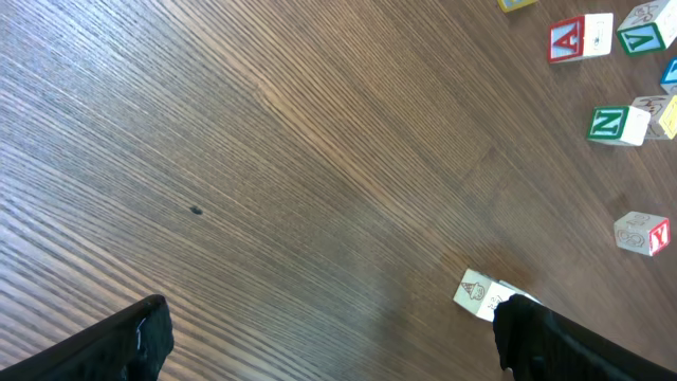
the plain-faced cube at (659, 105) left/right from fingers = 29 centimetres to the right
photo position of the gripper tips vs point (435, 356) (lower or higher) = higher
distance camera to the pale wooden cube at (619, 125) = 29 centimetres
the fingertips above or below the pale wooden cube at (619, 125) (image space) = below
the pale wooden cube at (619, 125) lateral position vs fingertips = 24 centimetres to the right
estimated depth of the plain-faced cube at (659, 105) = 31 centimetres
